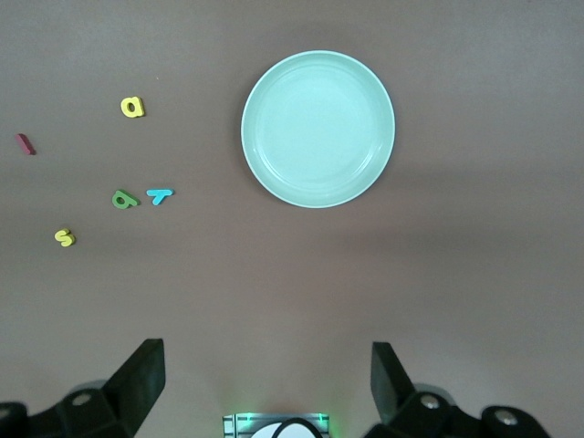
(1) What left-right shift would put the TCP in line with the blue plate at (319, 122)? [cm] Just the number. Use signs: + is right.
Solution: 4.8
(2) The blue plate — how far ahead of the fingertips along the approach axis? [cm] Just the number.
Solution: 32.6
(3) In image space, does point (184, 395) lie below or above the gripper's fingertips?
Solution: below
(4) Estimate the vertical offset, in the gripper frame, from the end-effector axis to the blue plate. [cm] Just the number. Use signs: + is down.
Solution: -15.3
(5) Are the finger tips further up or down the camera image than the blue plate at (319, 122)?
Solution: down
